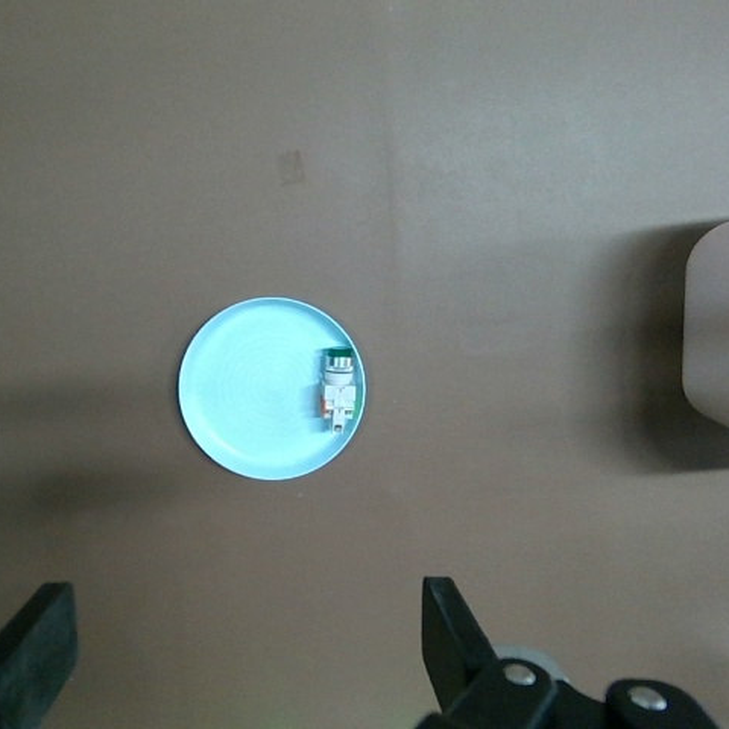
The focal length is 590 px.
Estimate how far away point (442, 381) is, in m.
0.599
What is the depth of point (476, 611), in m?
0.645
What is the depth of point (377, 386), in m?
0.600
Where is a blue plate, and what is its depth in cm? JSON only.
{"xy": [251, 363], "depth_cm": 59.1}
